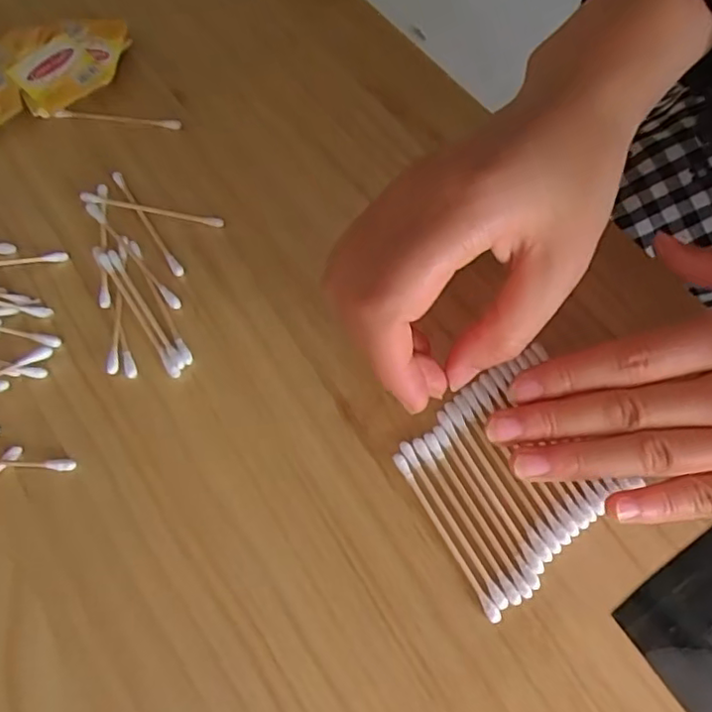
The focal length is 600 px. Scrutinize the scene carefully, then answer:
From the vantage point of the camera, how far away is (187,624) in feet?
0.747

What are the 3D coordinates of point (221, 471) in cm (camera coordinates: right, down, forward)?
(-5.6, 4.8, 25.0)

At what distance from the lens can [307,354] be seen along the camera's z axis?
0.268 meters

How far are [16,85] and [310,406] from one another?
241 millimetres

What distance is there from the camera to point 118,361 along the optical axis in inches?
10.51

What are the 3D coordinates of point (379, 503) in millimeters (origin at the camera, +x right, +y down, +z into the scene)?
(9, 59, 243)

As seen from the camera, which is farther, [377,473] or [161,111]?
[161,111]

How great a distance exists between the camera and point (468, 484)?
0.794ft

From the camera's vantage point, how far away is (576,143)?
0.657 ft

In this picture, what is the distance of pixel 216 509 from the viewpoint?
0.802 feet

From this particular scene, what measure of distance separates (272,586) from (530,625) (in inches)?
3.85

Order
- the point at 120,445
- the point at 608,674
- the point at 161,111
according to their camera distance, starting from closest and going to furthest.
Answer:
the point at 608,674, the point at 120,445, the point at 161,111

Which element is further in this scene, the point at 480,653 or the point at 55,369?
the point at 55,369

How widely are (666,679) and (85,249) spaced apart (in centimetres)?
30.4

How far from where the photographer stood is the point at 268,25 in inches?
14.49

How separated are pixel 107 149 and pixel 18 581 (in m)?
0.213

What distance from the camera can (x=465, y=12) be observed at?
125.8cm

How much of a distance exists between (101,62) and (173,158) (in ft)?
0.228

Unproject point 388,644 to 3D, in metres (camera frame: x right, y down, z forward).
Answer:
(0.012, 0.107, 0.224)

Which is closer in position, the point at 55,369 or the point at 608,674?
the point at 608,674

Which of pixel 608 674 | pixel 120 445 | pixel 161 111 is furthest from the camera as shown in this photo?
pixel 161 111

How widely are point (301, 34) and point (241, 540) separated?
297 millimetres

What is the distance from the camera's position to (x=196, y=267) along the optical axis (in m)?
0.290
